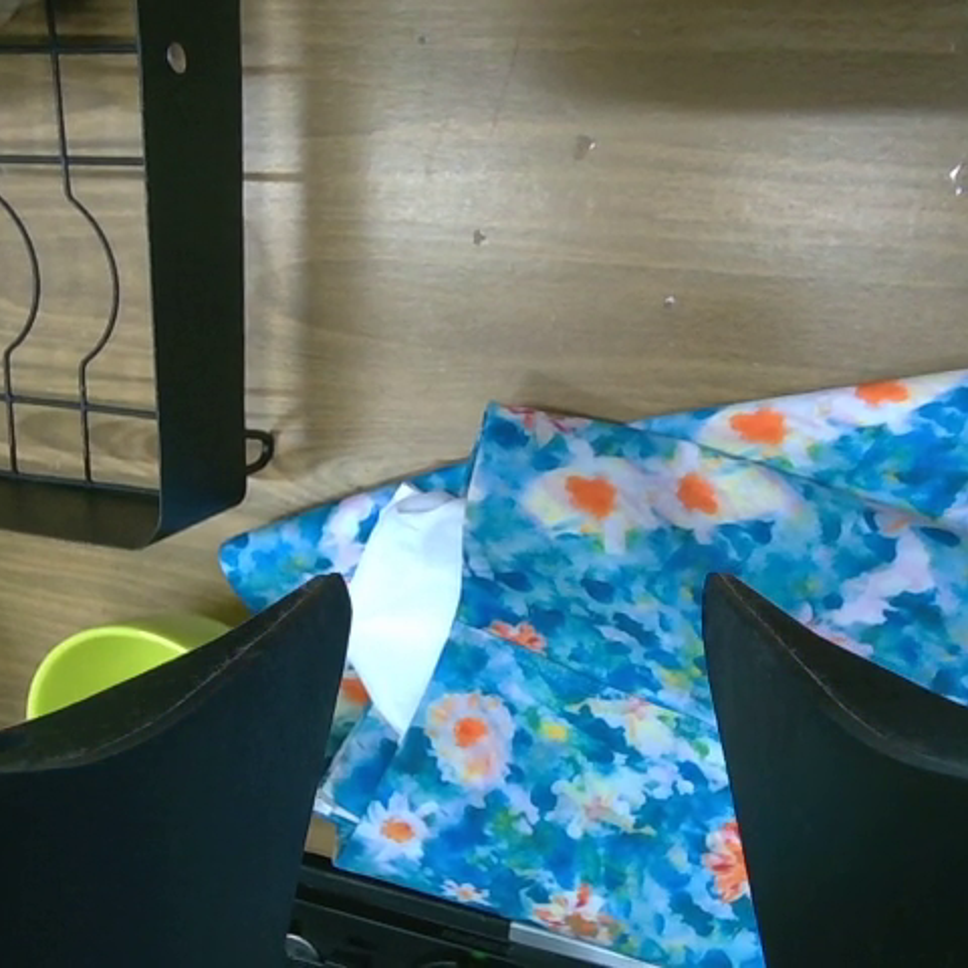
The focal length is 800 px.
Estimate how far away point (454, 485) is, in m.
0.29
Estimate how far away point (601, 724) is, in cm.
29.7
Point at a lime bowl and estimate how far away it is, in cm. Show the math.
Pixel: (107, 662)
Edges: (28, 689), (196, 615)
Apparent size = sqrt((196 - 28)^2 + (689 - 615)^2) = 184 px
True size: about 7.0 cm
Distance from the camera = focal length * true size / apparent size = 800 * 7.0 / 184 = 30.4 cm
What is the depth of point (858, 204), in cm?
24.9
